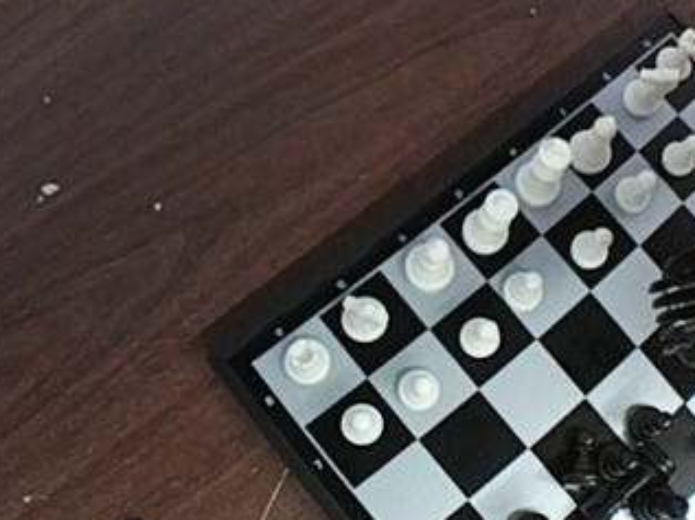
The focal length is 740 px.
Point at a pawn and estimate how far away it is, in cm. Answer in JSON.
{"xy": [540, 178], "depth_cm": 30.8}
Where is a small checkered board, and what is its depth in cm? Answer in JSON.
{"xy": [422, 499], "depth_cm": 26.8}
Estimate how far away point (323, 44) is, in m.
0.357
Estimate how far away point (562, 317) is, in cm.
29.4
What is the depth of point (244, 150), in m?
0.336
